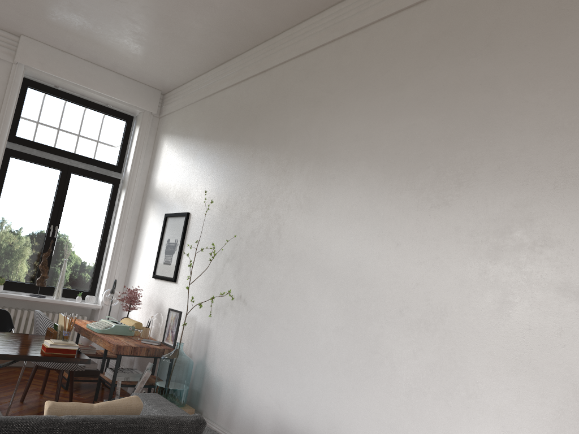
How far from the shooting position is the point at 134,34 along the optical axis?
5555mm

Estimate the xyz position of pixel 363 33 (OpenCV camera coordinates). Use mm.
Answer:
(594, -1558, 4007)

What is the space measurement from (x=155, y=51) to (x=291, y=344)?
154 inches

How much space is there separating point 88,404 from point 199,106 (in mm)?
4520

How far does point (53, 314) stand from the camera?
6557 millimetres

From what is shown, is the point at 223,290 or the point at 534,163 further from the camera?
the point at 223,290

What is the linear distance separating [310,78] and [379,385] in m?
2.69

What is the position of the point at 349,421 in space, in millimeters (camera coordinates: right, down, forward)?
(391, 1261, 3259)

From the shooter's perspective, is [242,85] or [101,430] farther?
[242,85]

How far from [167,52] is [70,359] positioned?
3748mm

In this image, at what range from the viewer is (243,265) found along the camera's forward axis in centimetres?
466

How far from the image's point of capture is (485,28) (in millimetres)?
3087

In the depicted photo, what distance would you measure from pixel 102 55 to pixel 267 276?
388 cm

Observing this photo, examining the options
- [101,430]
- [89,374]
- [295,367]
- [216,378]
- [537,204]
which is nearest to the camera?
[101,430]

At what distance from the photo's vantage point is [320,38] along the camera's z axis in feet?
14.5

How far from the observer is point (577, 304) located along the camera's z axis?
2.34 m

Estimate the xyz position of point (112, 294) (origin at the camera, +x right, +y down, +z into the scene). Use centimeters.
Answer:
(-208, 78, 588)

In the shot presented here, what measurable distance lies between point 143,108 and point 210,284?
3.18 metres

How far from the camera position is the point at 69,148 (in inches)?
267

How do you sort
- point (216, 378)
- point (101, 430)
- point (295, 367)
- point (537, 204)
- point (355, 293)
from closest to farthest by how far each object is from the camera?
point (101, 430)
point (537, 204)
point (355, 293)
point (295, 367)
point (216, 378)

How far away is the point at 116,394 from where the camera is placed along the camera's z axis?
4447mm

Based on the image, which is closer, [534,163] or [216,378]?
[534,163]

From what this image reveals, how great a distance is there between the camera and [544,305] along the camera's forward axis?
2.45m
